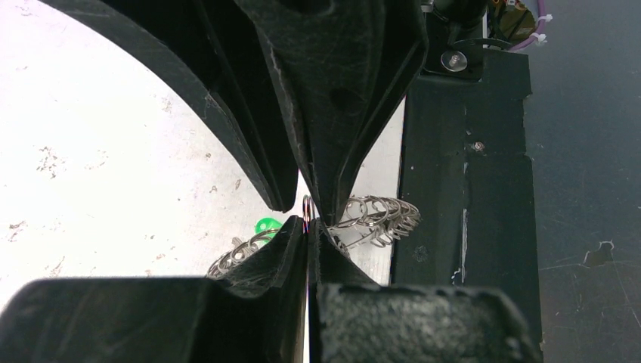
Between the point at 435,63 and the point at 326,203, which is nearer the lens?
The point at 326,203.

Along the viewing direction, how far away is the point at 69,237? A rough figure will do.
12 inches.

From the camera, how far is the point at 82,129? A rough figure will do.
13 inches.

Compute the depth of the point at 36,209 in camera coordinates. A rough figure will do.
12 inches.

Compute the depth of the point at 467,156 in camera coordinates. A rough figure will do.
13 inches.

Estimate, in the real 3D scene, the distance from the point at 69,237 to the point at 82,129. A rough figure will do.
4 inches.

